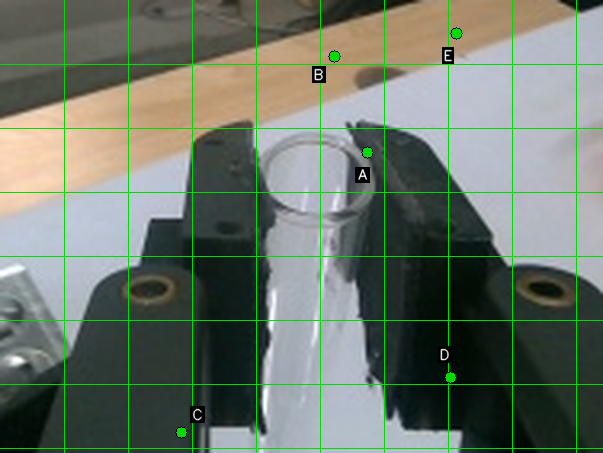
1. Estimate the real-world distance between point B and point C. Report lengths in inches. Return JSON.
{"value_in": 19.4}
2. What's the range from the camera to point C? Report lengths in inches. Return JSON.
{"value_in": 2.2}
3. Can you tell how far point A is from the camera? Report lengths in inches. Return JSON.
{"value_in": 4.1}
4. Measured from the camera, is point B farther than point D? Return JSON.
{"value": true}
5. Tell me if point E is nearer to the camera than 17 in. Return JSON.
{"value": false}
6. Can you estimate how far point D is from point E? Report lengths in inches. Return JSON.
{"value_in": 21.0}
